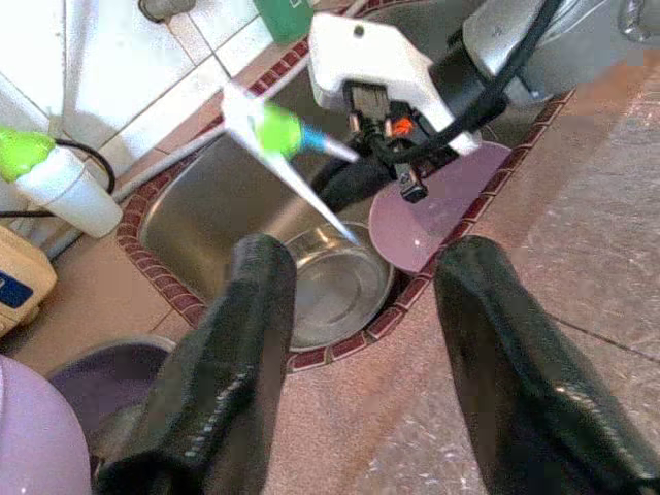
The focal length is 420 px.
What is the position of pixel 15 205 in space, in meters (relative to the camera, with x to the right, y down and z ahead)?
(-0.316, -0.042, 0.409)

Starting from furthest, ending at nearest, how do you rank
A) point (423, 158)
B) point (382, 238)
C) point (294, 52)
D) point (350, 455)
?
point (294, 52), point (382, 238), point (423, 158), point (350, 455)

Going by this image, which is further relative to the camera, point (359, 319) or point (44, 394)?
point (359, 319)

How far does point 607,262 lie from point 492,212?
58 millimetres

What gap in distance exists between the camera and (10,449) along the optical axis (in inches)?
5.45

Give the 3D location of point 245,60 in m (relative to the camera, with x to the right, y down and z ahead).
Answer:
(-0.111, -0.240, 0.526)

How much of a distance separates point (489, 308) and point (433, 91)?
168 mm

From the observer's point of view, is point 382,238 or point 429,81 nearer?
point 429,81

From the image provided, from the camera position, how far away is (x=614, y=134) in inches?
8.34

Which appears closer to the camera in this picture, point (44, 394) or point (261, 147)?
point (44, 394)

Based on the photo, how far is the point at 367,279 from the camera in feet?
1.33

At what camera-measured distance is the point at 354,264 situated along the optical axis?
427 millimetres

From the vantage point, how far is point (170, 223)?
15.90 inches

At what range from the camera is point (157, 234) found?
38.5 cm

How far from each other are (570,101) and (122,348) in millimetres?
289

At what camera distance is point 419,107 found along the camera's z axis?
0.21 metres

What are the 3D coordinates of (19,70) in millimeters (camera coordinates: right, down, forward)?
(-296, -167, 388)

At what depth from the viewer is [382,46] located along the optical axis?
0.21m

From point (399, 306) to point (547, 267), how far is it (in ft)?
0.22

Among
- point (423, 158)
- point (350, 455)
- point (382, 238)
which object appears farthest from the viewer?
point (382, 238)

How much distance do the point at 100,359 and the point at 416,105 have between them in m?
0.22

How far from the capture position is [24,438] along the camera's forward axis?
0.14m

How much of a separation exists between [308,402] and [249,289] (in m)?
0.13
